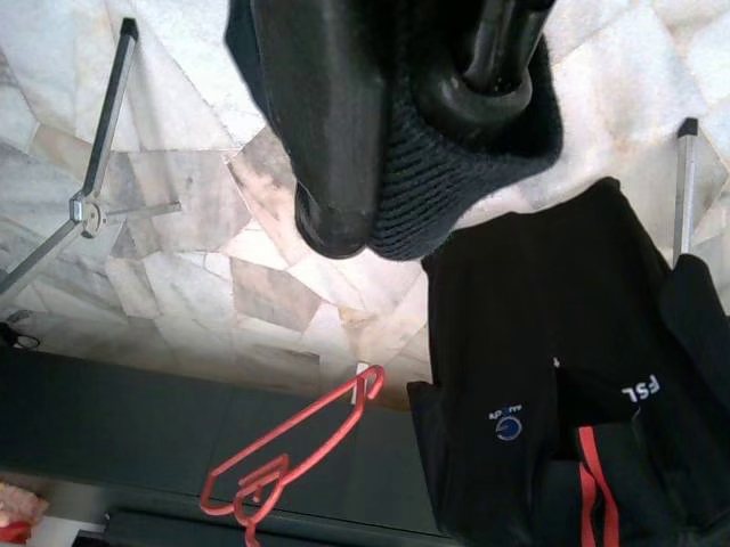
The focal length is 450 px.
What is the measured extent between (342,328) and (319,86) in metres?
1.345

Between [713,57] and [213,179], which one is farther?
[213,179]

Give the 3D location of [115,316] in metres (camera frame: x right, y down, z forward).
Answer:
(-0.818, 0.128, 1.497)

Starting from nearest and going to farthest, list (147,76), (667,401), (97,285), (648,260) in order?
(667,401) < (648,260) < (147,76) < (97,285)

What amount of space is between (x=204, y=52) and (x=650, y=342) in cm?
88.6

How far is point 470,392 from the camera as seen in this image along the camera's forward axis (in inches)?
25.93

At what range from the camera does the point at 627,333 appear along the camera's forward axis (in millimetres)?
591

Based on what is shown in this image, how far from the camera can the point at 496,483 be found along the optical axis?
0.560 meters

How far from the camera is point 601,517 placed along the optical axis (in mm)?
491

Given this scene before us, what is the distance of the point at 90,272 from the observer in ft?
4.436

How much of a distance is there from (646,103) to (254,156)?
0.781 metres

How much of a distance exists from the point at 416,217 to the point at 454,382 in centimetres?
63.9

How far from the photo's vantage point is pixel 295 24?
0.070 meters

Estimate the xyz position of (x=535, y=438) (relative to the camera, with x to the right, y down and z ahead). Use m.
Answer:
(0.218, 0.203, 0.567)

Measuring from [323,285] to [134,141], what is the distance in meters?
0.580

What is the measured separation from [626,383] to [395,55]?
601 millimetres

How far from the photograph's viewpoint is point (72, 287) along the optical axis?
4.631 ft

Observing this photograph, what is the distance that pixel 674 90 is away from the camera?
802mm

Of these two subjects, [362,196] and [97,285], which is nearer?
[362,196]

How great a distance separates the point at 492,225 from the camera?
0.890 metres

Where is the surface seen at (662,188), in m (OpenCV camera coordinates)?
(0.627, -0.186, 0.938)

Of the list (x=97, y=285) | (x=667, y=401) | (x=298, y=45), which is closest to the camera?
(x=298, y=45)

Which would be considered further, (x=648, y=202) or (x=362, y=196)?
(x=648, y=202)
